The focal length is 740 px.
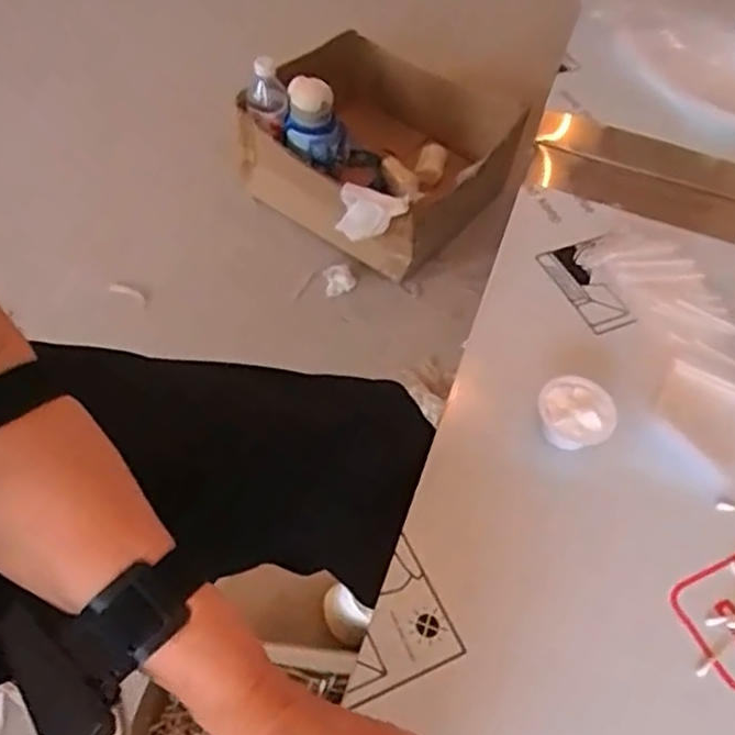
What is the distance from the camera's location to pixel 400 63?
144.5 cm

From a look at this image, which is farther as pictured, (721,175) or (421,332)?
(421,332)

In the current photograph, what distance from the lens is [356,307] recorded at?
1.208 metres

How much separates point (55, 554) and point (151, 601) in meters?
0.046

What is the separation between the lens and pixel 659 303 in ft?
2.013

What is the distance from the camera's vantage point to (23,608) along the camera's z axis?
334mm

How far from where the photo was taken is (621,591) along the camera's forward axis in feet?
1.557

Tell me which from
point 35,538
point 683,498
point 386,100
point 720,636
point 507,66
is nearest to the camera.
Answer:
point 35,538

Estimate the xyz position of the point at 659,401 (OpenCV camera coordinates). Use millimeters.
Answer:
(222, 26, 562)

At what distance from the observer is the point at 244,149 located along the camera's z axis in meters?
1.255

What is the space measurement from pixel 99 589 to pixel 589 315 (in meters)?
0.439

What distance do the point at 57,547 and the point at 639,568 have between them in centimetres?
35.7

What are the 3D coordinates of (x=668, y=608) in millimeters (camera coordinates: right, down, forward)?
(190, 152, 468)

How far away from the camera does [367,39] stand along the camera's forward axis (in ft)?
4.869

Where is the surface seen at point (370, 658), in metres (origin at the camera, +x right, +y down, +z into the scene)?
(0.002, 0.171, 0.432)

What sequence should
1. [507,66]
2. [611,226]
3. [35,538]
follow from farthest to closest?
[507,66] > [611,226] > [35,538]

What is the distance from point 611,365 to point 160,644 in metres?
0.404

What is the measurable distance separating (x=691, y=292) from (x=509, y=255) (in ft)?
0.502

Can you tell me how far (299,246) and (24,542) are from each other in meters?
0.976

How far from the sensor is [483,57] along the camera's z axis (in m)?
1.346

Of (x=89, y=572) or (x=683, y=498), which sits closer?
(x=89, y=572)

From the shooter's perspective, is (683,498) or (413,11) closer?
(683,498)

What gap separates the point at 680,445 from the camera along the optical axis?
537 mm
